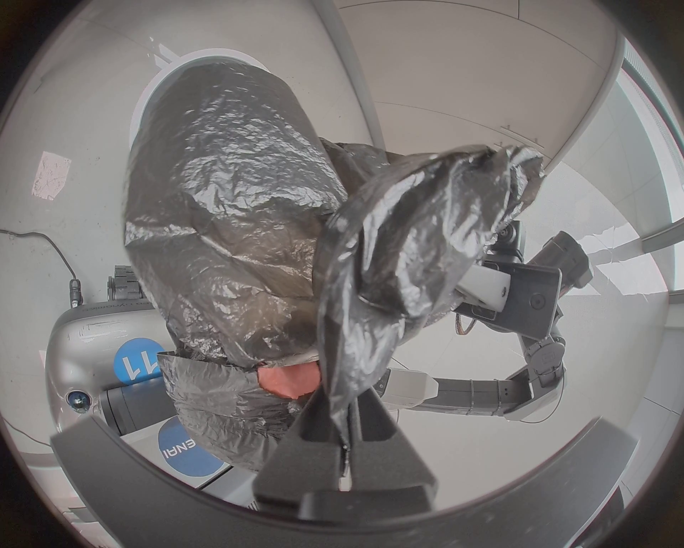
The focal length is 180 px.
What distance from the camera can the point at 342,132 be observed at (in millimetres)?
669

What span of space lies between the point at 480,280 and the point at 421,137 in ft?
2.604

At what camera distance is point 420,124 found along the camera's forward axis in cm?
54.5

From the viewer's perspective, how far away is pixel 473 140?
471 millimetres

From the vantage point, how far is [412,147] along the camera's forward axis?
690mm

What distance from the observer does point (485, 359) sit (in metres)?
0.662

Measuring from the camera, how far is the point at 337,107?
0.564 m

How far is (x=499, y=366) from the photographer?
62.9 cm

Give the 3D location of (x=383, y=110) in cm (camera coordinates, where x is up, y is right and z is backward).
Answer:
(63.9, 16.0, -56.2)

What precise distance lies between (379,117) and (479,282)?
2.744 feet

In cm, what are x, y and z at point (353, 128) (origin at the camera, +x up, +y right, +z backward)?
(65.8, 5.0, -70.3)

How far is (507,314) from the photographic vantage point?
0.100 m

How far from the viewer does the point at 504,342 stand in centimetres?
63.7

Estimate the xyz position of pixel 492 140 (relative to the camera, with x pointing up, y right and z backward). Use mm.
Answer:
(445, 498, -419)
